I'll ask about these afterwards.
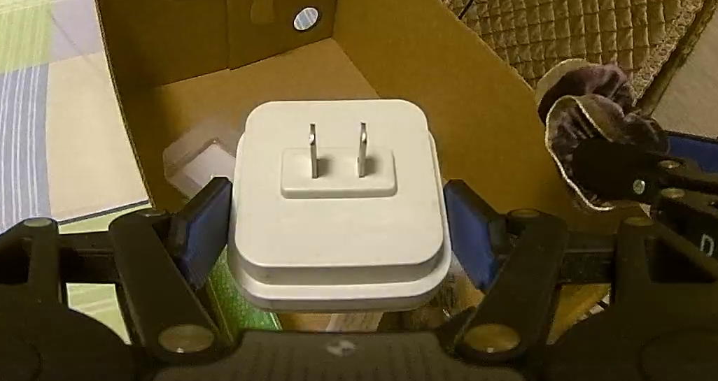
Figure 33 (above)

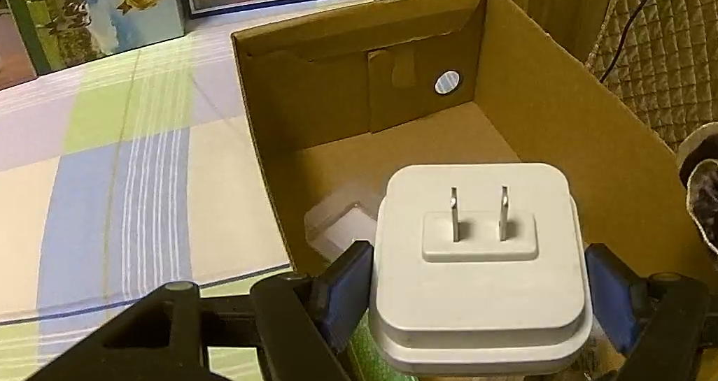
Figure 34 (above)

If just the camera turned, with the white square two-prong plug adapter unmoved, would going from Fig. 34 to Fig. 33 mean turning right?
yes
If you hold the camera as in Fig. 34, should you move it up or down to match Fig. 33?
down
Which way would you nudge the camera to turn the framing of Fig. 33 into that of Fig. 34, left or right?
left
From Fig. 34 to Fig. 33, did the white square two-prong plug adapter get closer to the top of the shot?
yes
